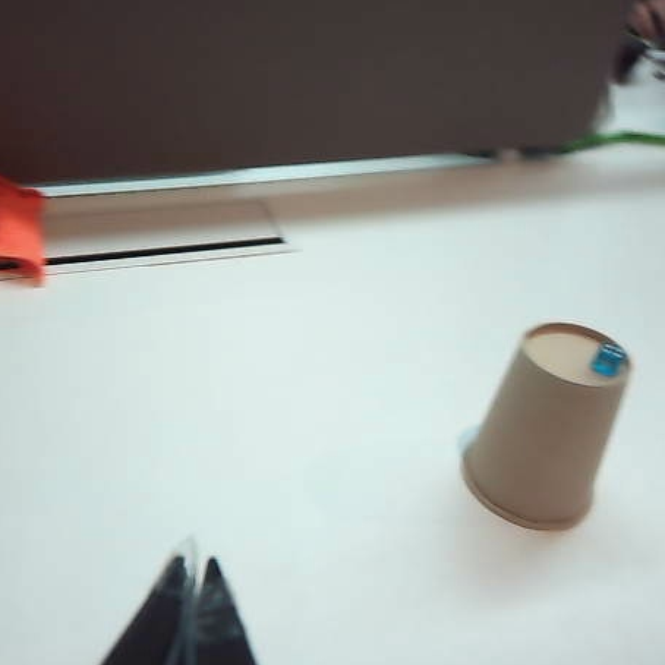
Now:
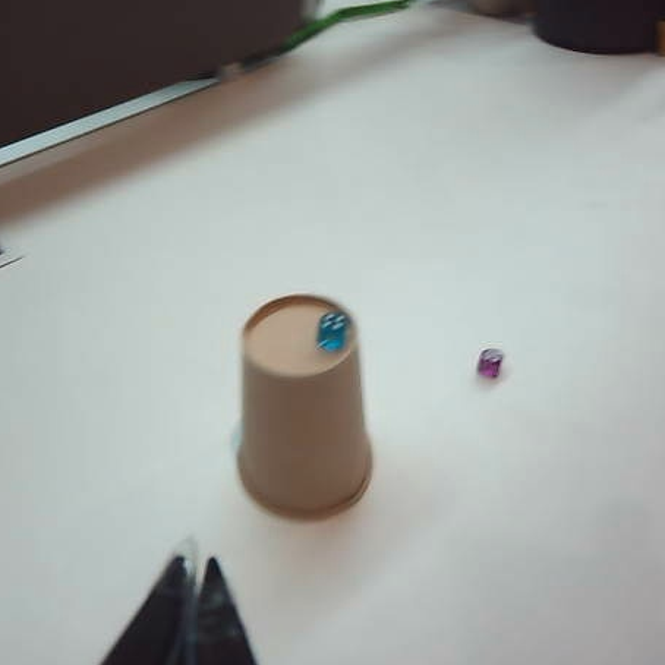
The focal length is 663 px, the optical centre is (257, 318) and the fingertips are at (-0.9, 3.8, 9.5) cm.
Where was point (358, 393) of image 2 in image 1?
[608, 428]
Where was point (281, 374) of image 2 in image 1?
[554, 374]
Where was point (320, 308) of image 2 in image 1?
[600, 341]
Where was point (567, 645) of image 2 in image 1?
out of view
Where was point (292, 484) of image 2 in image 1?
[517, 485]
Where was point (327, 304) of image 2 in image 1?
[607, 340]
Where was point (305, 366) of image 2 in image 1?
[577, 377]
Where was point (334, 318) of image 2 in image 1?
[613, 349]
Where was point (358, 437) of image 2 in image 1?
[592, 470]
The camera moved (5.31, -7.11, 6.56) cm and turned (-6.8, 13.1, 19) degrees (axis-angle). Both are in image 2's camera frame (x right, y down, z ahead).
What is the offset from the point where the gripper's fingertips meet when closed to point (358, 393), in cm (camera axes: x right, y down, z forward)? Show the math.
In image 1: (608, 428)
Lens distortion: small
With the camera's turn undone = (608, 428) rotated by (6.8, -13.1, -19) degrees = (436, 258)
Shift in y = 258 - 393 = -135 px
Pixels from centre = 258 - 318 = -60 px
Depth = (focal length * move down - pixels from centre * move ahead) / shift = (663 * (-7.11) - (-60) * 6.56) / (-135) = (-4713.93 - (-393.6)) / (-135) = -4320.33 / (-135) = 32.0 cm
Right of the camera = (x - centre x) * depth / focal length = (358 - 257) * 32.0 / 663 = 4.9 cm
Down from the camera = (y - centre y) * depth / focal length = (393 - 318) * 32.0 / 663 = 3.6 cm
Offset = (right, down, depth) - fingertips = (4.9, 3.6, 32.0) - (-0.9, 3.8, 9.5) = (5.8, -0.2, 22.5) cm
Is that point where the fingertips would close? no
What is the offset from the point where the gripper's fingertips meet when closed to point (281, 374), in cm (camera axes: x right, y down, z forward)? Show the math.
In image 1: (554, 374)
Lens distortion: small
With the camera's turn undone = (554, 374) rotated by (6.8, -13.1, -19) degrees = (379, 226)
Shift in y = 226 - 374 = -148 px
Pixels from centre = 226 - 318 = -92 px
Depth = (focal length * move down - pixels from centre * move ahead) / shift = (663 * (-7.11) - (-92) * 6.56) / (-148) = (-4713.93 - (-603.52)) / (-148) = -4110.41 / (-148) = 27.8 cm
Right of the camera = (x - centre x) * depth / focal length = (281 - 257) * 27.8 / 663 = 1.0 cm
Down from the camera = (y - centre y) * depth / focal length = (374 - 318) * 27.8 / 663 = 2.3 cm
Offset = (right, down, depth) - fingertips = (1.0, 2.3, 27.8) - (-0.9, 3.8, 9.5) = (1.9, -1.5, 18.3) cm
Is that point where the fingertips would close? no
